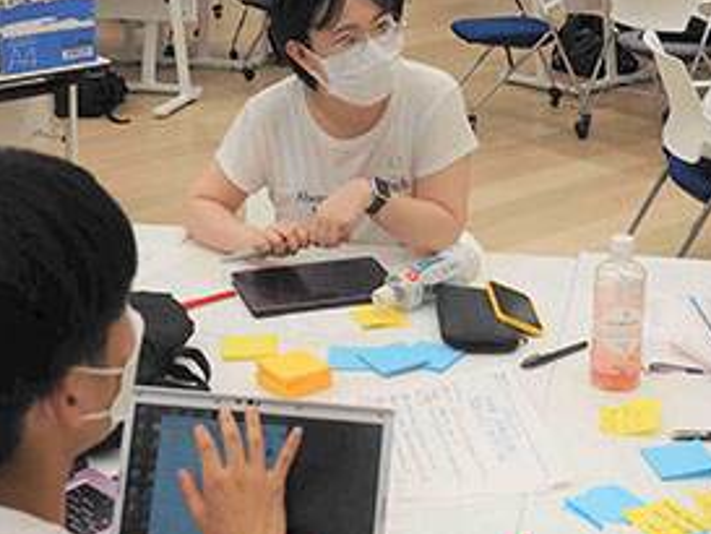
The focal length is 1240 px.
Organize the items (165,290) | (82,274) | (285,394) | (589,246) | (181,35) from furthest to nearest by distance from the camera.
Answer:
(181,35)
(589,246)
(165,290)
(285,394)
(82,274)

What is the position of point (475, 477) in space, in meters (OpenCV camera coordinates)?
(0.16, 0.29, 1.70)

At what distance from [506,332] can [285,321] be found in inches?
15.8

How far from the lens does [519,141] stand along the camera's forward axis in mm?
6012

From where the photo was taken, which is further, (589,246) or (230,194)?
(589,246)

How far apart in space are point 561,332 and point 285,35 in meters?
0.89

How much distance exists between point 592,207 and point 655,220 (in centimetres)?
27

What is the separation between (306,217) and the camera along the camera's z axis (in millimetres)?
2688

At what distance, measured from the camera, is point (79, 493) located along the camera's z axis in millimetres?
1656

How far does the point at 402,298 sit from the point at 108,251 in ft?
4.14

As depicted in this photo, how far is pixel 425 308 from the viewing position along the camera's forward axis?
2249 millimetres

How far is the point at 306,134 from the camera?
2662mm

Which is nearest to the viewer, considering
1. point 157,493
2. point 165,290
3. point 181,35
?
point 157,493

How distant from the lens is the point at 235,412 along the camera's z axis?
141cm

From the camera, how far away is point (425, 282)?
226cm

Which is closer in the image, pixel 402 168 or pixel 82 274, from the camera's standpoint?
pixel 82 274

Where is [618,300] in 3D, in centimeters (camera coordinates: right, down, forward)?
(41, 5, 190)

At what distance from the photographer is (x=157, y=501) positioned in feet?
4.77

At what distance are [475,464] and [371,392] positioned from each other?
26cm

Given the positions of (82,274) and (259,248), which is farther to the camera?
(259,248)

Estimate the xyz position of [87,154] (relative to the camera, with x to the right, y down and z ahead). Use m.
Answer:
(-1.28, -0.54, 5.97)

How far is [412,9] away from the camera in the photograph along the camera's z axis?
9029mm

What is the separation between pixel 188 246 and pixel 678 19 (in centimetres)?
384
